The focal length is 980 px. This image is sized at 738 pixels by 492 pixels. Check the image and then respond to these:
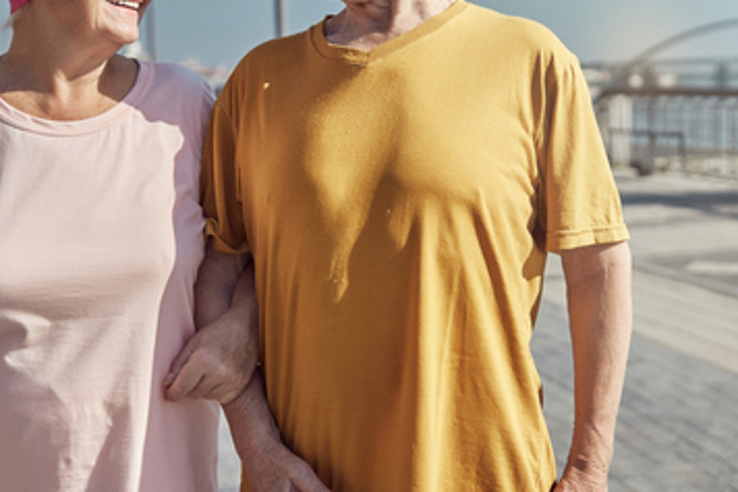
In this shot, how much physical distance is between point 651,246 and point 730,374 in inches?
151

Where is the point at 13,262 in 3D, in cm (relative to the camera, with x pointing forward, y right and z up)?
(168, -60, -3)

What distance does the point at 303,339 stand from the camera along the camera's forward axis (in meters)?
1.74

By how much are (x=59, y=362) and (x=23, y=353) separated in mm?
61

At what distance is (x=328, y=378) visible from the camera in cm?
174

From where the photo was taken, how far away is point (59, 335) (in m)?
1.71

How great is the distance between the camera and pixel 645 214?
430 inches

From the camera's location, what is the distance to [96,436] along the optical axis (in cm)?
175

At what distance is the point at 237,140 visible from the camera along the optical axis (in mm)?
1847

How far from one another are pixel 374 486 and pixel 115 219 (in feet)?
2.11

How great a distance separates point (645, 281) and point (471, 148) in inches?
239

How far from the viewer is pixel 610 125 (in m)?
15.9

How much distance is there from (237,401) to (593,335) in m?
0.65

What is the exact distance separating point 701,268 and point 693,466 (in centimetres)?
405

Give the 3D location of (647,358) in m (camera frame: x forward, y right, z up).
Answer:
(5.51, 1.54, -0.61)

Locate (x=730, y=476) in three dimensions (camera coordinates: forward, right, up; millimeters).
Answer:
(3892, 1398, -882)

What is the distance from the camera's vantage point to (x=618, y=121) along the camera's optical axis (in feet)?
52.1

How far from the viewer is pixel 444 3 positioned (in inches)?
72.0
